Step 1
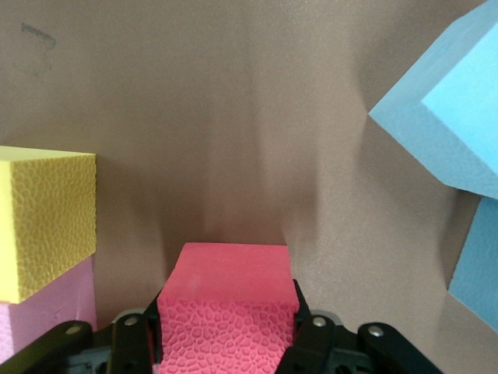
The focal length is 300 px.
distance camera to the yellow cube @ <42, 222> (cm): 13.5
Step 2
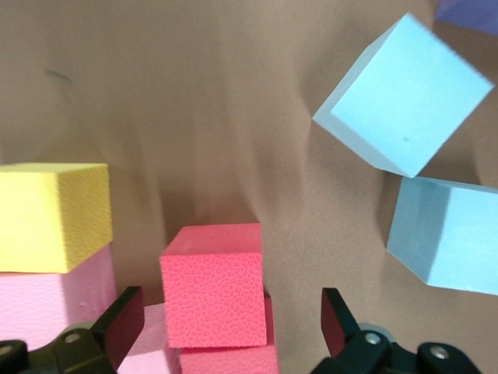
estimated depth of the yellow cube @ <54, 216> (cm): 17.1
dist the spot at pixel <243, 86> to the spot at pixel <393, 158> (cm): 11.3
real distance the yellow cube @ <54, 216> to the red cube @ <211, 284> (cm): 9.8
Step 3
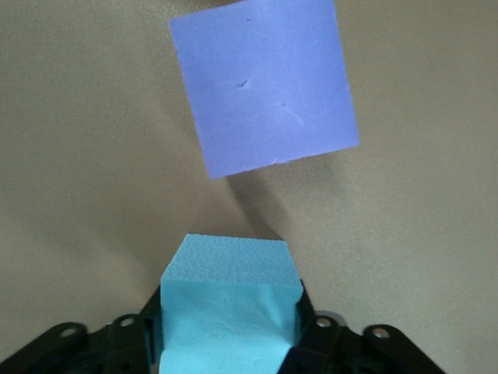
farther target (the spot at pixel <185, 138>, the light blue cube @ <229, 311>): spot at pixel <185, 138>
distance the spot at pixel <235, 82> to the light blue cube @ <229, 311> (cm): 9.3
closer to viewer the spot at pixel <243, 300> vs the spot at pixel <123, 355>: spot at pixel <123, 355>
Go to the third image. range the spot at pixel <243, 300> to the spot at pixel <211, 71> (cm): 9.3
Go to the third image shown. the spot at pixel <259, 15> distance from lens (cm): 10.7
